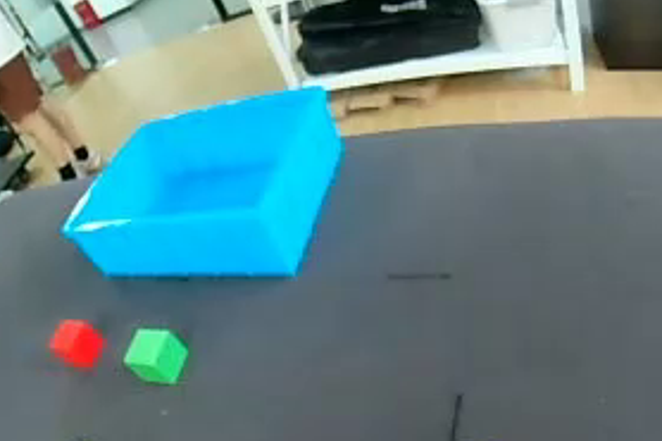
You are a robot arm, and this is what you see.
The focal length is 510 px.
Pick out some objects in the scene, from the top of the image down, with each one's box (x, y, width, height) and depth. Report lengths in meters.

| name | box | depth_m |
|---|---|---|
| white metal shelf | [307, 38, 262, 53] | 1.582 |
| blue plastic bin | [62, 88, 281, 189] | 0.499 |
| red cube | [50, 319, 55, 50] | 0.402 |
| green cube | [124, 329, 64, 55] | 0.353 |

